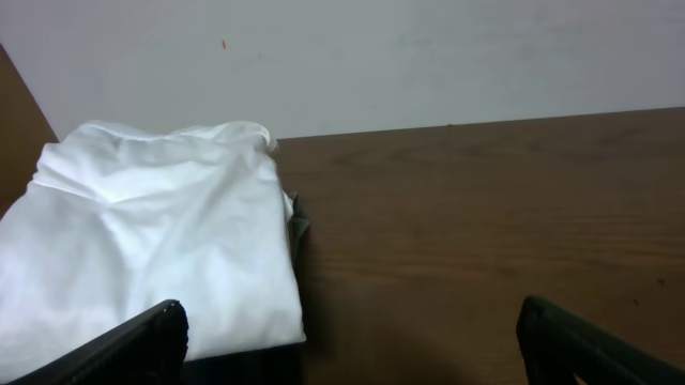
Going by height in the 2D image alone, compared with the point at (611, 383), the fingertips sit higher.
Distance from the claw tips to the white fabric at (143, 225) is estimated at 0.178 metres.
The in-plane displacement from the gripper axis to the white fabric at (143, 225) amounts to 0.127 metres left and 0.042 metres down.
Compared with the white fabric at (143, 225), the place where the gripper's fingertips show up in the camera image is lower.
